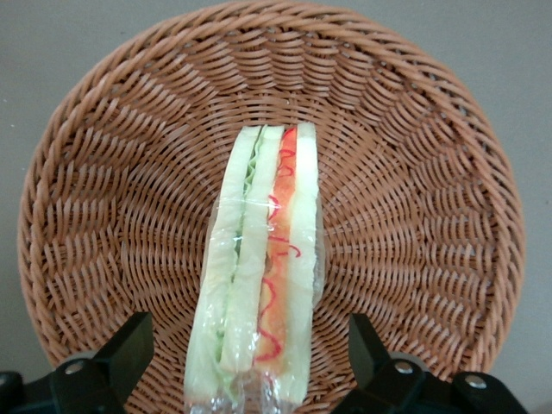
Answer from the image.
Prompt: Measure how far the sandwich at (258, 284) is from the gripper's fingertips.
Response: 32 mm

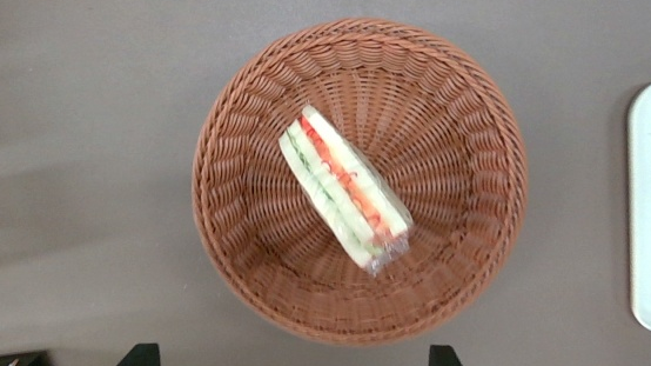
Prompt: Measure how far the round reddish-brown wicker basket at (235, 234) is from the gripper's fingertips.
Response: 281 mm

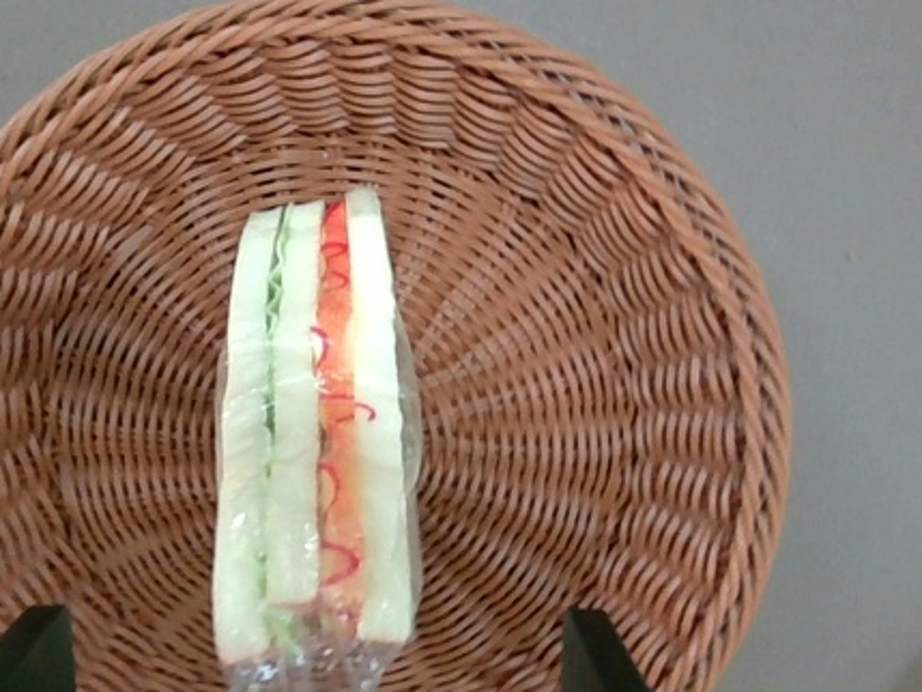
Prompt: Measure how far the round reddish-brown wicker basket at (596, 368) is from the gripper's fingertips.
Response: 172 mm

